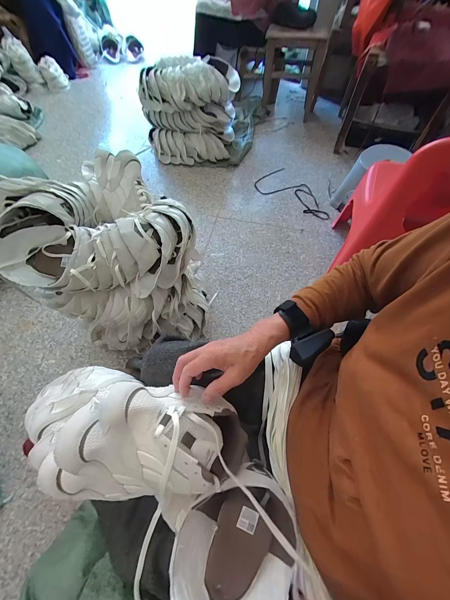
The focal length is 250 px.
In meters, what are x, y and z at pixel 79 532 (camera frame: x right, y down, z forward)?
(-0.300, 0.481, 0.521)

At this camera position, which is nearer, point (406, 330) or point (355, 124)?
point (406, 330)

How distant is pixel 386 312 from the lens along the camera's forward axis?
0.993 ft

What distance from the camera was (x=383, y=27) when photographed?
43.96 inches

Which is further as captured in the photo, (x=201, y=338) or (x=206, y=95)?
(x=206, y=95)

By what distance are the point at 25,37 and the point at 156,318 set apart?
2.517 metres

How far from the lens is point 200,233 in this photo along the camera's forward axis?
1.184m

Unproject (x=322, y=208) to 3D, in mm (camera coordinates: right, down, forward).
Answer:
(482, -454, 1248)

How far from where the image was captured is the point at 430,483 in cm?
20.8

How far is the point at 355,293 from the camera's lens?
1.219ft

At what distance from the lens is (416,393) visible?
0.237 metres

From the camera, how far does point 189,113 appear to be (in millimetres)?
1255

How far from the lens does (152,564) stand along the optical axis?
14.73 inches

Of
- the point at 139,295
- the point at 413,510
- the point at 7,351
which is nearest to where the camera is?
the point at 413,510

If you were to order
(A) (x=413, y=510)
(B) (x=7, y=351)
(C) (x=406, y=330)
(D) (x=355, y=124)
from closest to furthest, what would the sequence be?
(A) (x=413, y=510)
(C) (x=406, y=330)
(B) (x=7, y=351)
(D) (x=355, y=124)

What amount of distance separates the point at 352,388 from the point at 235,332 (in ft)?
2.135

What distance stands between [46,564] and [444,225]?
2.841 feet

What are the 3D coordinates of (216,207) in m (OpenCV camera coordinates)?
(-0.041, -0.454, 1.239)

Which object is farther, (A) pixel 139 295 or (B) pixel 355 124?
(B) pixel 355 124

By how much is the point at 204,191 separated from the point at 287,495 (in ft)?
4.189

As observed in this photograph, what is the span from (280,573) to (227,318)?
70.2 centimetres

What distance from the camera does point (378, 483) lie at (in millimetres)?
248

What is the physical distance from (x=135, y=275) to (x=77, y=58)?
7.828ft
